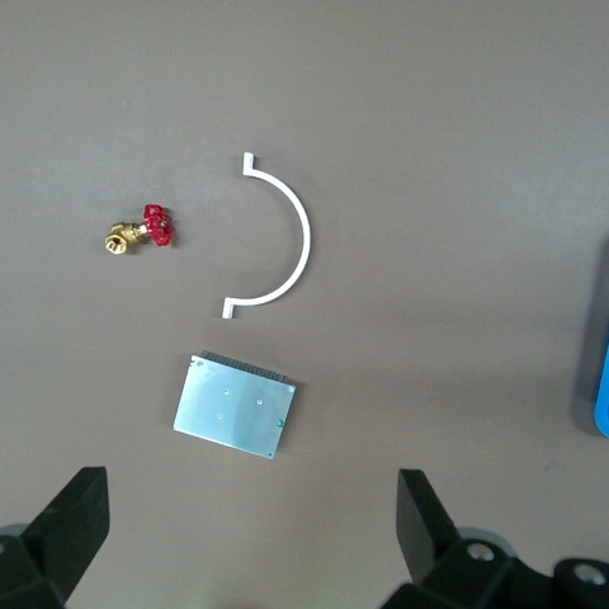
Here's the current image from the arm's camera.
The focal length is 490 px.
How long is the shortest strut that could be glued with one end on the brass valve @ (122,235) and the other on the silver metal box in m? 0.150
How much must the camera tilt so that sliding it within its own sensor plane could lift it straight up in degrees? 83
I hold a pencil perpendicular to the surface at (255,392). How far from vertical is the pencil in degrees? 0
